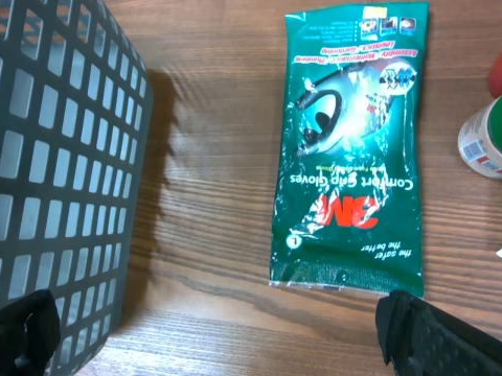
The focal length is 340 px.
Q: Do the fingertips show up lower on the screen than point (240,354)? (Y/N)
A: N
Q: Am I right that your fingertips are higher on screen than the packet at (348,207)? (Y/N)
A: N
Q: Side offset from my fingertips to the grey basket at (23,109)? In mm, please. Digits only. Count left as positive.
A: +116
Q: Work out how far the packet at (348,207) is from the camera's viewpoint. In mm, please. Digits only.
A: 331
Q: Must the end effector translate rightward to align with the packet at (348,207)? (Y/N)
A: Y
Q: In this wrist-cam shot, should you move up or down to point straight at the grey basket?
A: up
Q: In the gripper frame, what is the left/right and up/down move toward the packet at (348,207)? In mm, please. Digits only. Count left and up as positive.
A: [-123, -89]
